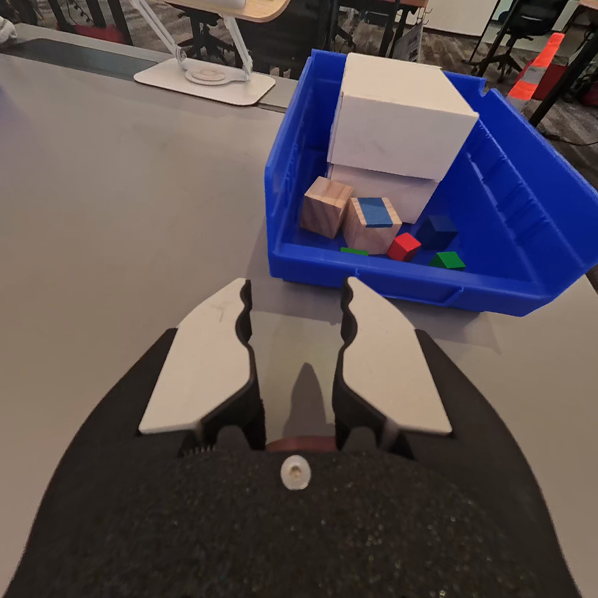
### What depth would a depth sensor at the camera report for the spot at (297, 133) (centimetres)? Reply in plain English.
I'd say 22.0 cm.

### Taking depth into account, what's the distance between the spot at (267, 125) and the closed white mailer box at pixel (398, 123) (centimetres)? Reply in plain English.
approx 27.5 cm

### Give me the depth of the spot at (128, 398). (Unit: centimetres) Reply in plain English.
6.7 cm, roughly.

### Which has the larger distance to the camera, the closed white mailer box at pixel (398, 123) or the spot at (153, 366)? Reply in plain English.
Farther: the closed white mailer box at pixel (398, 123)

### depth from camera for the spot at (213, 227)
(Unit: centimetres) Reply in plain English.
Looks like 25.8 cm.

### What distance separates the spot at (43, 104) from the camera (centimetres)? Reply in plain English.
That's 36.5 cm.

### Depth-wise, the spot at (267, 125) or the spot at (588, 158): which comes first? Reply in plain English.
The spot at (267, 125), by the look of it.

